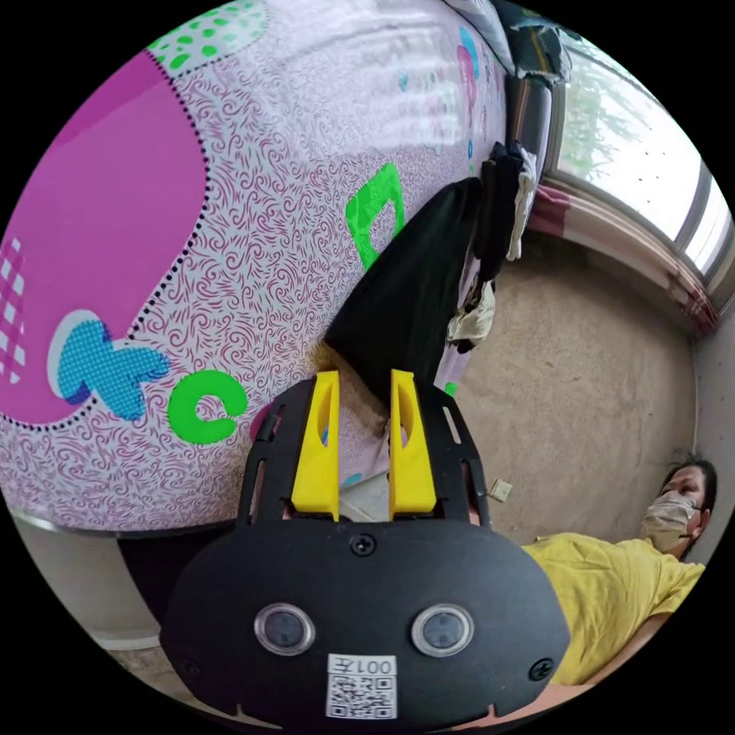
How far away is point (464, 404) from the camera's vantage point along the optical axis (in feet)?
3.638

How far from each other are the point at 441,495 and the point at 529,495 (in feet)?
4.366

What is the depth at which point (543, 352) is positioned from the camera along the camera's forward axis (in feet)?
3.478

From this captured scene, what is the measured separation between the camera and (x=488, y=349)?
1.159 meters

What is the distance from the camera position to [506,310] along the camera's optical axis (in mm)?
1190

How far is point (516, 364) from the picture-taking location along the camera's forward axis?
1.090m

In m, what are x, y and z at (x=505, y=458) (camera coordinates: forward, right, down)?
(0.969, 0.720, 0.473)

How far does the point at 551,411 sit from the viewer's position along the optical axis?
0.962 metres

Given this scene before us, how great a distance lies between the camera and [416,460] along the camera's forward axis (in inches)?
2.93

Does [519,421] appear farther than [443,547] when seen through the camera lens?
Yes

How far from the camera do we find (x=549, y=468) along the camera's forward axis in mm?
880

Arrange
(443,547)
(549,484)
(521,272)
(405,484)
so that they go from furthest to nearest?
1. (521,272)
2. (549,484)
3. (405,484)
4. (443,547)

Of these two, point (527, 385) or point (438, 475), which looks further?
point (527, 385)

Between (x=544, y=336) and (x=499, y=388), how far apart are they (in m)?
0.463

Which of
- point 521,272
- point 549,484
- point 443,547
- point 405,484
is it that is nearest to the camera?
point 443,547

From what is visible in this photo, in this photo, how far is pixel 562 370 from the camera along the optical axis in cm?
99.9

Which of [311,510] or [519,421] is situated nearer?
[311,510]

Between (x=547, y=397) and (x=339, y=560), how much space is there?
54.76 inches

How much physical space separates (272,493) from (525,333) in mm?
1458

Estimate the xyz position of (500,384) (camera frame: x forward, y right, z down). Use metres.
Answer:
(1.085, 0.727, 0.086)

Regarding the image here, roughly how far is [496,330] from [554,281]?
641 mm

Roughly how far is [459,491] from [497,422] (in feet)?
3.927

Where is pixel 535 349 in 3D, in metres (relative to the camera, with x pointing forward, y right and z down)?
(1.081, 0.980, -0.114)
